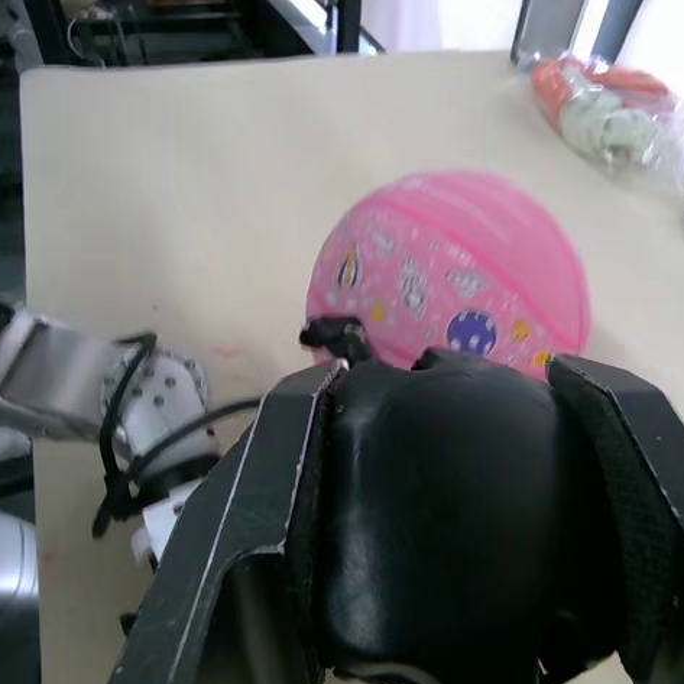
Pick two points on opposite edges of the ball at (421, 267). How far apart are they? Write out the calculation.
Physical size ~ 16.0 cm
Edges: (317, 259), (586, 281)
Size in pixels = sqrt((586 - 317)**2 + (281 - 259)**2) = 270 px
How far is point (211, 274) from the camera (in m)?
0.49
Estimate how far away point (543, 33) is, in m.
0.81
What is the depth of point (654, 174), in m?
0.64
